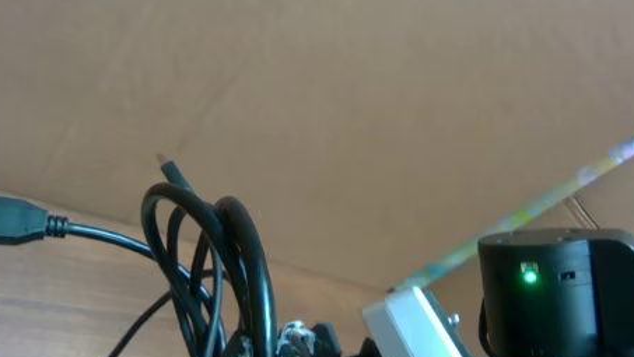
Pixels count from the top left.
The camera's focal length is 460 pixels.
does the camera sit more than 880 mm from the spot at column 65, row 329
No.
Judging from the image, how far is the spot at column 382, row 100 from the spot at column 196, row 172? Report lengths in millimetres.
297
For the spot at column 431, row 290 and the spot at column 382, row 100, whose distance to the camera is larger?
spot at column 431, row 290
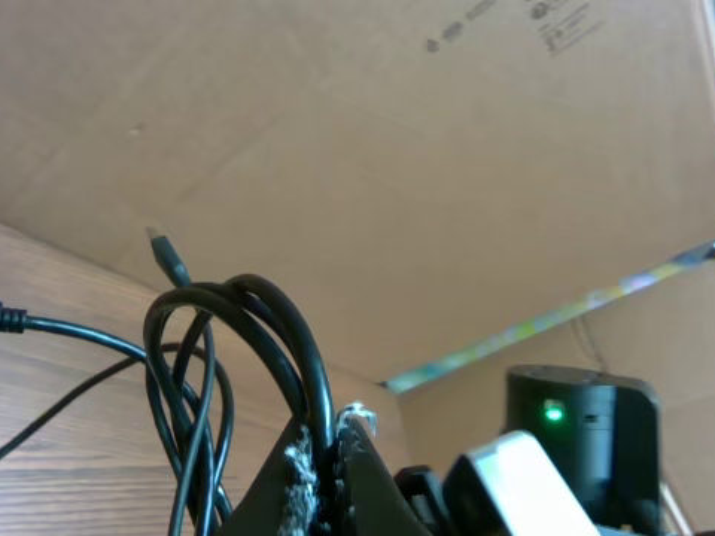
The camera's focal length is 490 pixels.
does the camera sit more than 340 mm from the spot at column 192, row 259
Yes.
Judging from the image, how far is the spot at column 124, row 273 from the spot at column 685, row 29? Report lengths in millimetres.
762
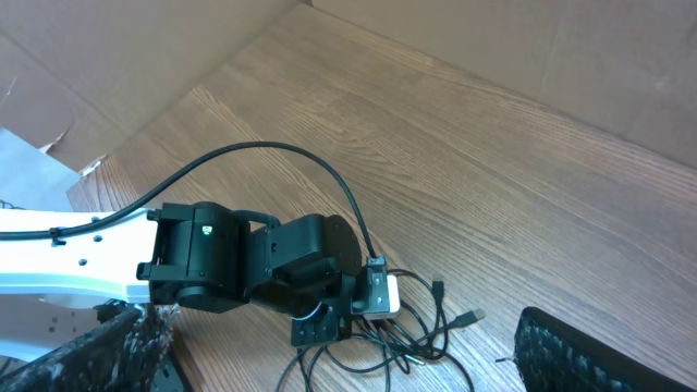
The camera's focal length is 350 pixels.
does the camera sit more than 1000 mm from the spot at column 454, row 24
No.
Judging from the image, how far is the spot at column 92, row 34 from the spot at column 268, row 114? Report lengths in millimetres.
403
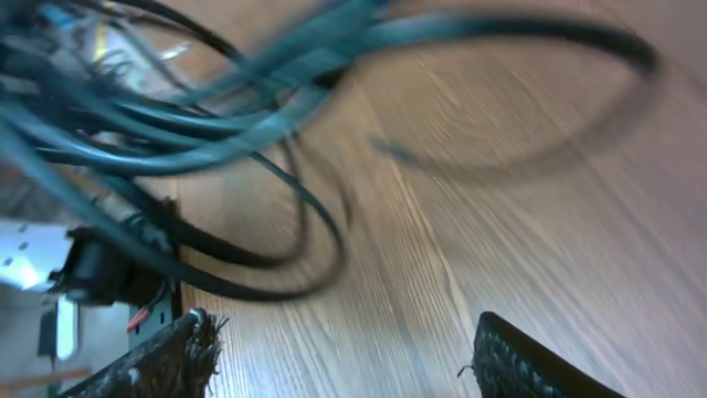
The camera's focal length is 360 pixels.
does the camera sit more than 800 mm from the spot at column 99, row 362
Yes.
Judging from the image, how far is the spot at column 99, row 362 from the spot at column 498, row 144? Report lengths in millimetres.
1735
